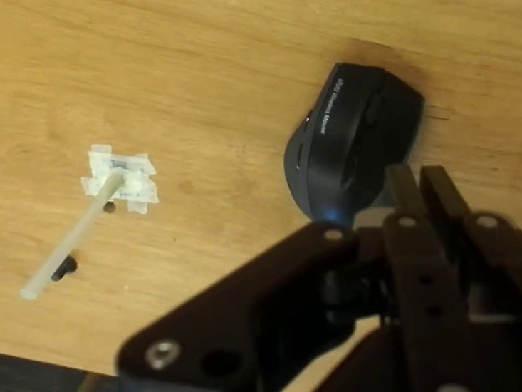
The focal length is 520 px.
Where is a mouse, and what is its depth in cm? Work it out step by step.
Location: (355, 139)
Opposite edges: (307, 216), (394, 75)
Apparent size = √((394 − 307)² + (216 − 75)²) = 166 px
Actual size ≈ 9.1 cm
Distance from the camera = focal length × actual size / apparent size = 520 × 9.1 / 166 = 28.5 cm
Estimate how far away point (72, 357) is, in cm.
38.7
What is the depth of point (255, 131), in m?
0.306
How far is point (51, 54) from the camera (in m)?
0.295
